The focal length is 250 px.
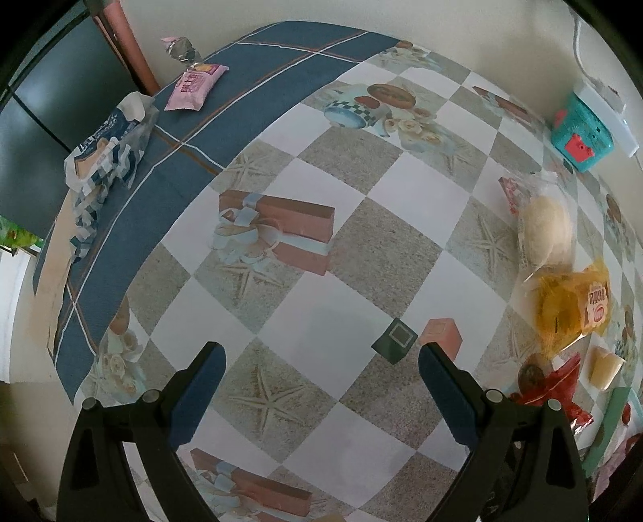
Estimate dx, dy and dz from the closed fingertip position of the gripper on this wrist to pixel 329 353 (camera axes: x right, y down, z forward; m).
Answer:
(0.006, 0.012, 0.013)

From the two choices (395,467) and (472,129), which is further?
(472,129)

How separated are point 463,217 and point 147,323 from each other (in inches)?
10.07

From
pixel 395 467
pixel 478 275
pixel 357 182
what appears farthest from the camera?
pixel 357 182

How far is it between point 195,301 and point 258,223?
0.234 feet

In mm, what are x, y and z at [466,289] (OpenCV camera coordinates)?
(99, 9, 147)

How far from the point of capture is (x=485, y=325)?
140 mm

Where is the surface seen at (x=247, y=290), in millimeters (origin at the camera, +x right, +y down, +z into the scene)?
(-48, 10, 157)

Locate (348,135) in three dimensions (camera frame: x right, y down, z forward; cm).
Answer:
(2.4, -11.9, 18.5)

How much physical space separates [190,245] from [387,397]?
17.3 centimetres

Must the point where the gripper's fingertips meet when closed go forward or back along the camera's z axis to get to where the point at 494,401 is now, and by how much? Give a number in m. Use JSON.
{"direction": "back", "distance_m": 0.070}

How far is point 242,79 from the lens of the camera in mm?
226

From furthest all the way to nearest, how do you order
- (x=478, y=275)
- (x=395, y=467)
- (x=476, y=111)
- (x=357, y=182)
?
(x=476, y=111), (x=357, y=182), (x=478, y=275), (x=395, y=467)

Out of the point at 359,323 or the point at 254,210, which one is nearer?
the point at 359,323

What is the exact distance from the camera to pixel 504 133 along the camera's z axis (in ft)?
0.60

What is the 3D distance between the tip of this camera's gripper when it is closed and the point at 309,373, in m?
0.03

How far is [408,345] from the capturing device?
0.465 feet

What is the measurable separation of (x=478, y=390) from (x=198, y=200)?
21.7 cm

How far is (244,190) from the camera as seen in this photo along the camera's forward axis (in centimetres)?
17.7

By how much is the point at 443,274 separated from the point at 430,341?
0.04 m

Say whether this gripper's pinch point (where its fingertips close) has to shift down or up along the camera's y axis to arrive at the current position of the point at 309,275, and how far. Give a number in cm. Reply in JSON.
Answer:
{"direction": "up", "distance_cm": 3.5}

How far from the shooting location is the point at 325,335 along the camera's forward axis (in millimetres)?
147

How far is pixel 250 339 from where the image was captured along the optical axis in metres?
0.15

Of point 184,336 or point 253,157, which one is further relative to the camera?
point 253,157

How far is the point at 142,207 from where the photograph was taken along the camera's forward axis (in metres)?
0.18

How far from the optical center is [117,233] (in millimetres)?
179

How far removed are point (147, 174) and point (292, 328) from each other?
0.710ft
